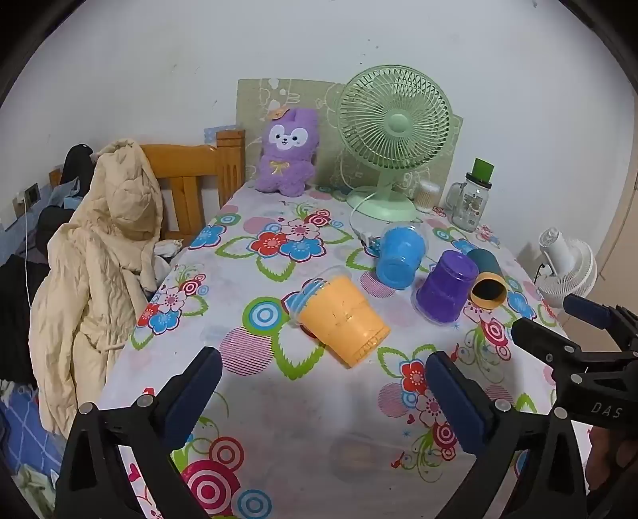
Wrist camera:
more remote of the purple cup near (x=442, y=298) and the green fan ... the green fan
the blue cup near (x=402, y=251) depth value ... 12.3 in
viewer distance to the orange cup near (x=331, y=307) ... 8.5 in
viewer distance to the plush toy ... 19.1 in
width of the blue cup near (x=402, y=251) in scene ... 2.4 in
